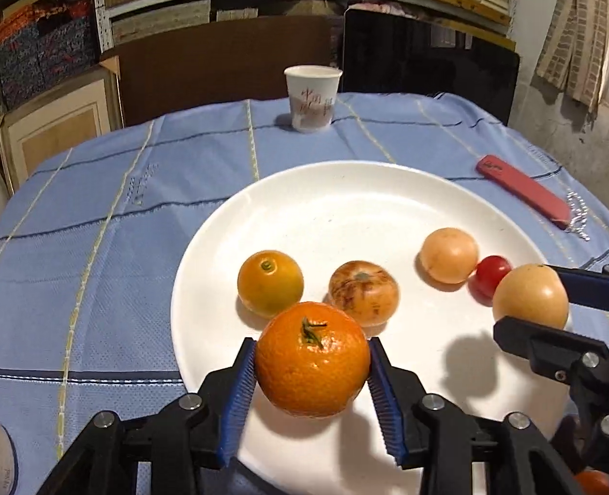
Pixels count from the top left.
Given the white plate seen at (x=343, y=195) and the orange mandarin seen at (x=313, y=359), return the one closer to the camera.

the orange mandarin

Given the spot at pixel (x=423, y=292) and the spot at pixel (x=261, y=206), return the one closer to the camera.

the spot at pixel (x=423, y=292)

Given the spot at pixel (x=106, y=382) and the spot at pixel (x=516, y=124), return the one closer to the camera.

the spot at pixel (x=106, y=382)

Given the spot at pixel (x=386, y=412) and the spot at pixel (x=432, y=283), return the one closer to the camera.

the spot at pixel (x=386, y=412)

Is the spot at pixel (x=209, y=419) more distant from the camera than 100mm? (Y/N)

N

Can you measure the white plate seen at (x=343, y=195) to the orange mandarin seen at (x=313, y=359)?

~172mm

